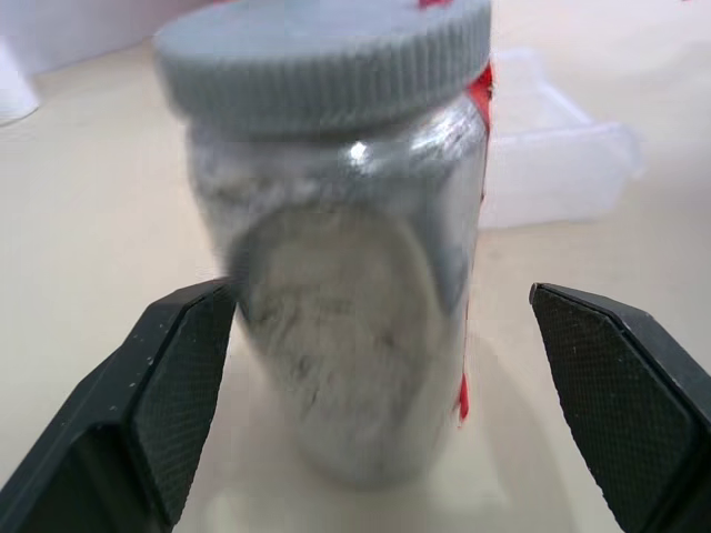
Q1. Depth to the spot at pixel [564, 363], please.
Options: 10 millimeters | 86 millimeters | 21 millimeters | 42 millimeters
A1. 86 millimeters

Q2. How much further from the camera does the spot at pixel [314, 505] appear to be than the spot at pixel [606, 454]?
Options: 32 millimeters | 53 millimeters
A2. 32 millimeters

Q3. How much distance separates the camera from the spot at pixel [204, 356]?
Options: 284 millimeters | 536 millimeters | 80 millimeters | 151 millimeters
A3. 80 millimeters

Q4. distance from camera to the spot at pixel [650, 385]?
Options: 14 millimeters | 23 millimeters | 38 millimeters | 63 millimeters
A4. 63 millimeters

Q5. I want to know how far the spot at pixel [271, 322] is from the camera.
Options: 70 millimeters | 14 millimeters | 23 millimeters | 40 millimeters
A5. 70 millimeters

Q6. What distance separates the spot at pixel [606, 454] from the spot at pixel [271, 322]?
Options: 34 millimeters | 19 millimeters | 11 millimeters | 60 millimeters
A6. 60 millimeters

